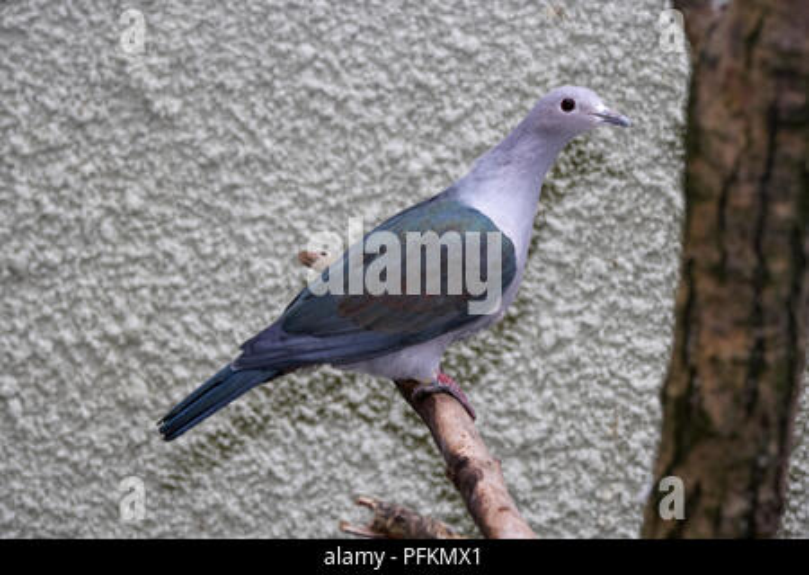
[request] Looking at this photo, is the spot at pixel <734, 33> farther from the camera than the spot at pixel <292, 439>?
[reply] Nope
[request] Let me know the depth of the green imperial pigeon. Roughly is fine. Reply in plain English.
[reply] The green imperial pigeon sits about 112 cm away.
[request] depth from camera for the spot at pixel <112, 146>
Roughly is fine. Reply in plain English.
[reply] I'd say 137 cm.
[request] The spot at pixel <714, 459> is how far from the camera? Roughly is fine. Reply in plain English.
[reply] About 86 cm.
[request] How far is the spot at pixel <292, 439> located from the green imperial pigeon @ <410, 277>? Roughly is fine. Reply in plain English.
[reply] Best guess: 32 cm.
[request] Estimate the real-world distance between the spot at pixel <734, 33> and the spot at pixel <714, 459>. Roughly is fine. Reply in plain English.
[reply] About 24 cm.
